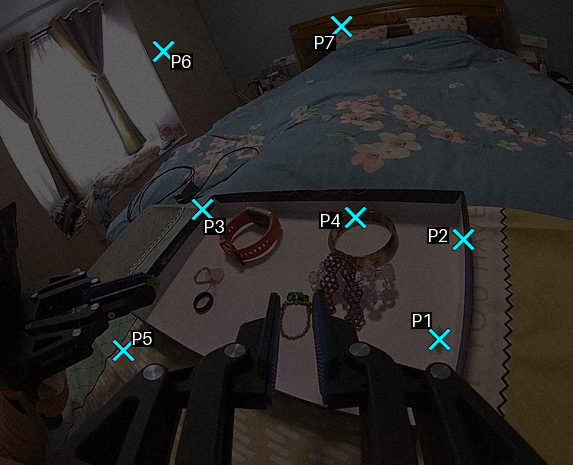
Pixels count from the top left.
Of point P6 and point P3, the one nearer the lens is point P3.
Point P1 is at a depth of 0.142 m.
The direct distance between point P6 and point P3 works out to 2.499 m.
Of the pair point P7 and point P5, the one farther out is point P7.
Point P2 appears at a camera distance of 0.173 m.
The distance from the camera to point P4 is 0.247 m.
